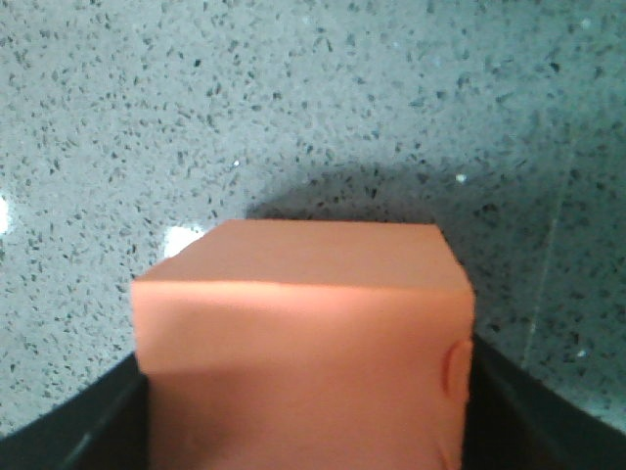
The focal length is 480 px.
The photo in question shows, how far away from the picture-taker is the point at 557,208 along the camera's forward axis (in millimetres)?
132

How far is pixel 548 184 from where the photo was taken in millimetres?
132

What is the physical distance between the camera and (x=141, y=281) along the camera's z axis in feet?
0.295

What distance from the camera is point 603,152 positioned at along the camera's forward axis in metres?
0.128

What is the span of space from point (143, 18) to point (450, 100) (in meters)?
0.095

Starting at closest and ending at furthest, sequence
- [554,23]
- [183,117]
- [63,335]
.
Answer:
[554,23], [183,117], [63,335]

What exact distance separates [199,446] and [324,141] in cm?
9.5

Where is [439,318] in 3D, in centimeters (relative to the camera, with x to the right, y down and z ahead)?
(2.3, 1.6, 8.4)

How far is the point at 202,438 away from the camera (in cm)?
6.9

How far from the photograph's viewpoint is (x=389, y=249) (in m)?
0.110

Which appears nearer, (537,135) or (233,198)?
(537,135)

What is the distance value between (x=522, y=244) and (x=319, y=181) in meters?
0.060

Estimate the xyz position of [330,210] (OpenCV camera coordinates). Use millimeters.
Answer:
(6, -4, 145)

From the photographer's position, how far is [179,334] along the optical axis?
0.295 feet

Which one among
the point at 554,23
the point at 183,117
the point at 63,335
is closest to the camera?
the point at 554,23

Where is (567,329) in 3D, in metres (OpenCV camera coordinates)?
(0.073, 0.030, 0.137)

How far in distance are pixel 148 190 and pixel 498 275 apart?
0.111 meters

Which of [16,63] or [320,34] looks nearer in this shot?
[320,34]

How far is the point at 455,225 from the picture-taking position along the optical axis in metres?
0.138

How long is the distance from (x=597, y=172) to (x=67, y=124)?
159mm

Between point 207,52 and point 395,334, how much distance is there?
10.3 centimetres

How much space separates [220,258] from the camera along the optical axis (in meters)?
0.103

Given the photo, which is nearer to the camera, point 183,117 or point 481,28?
point 481,28
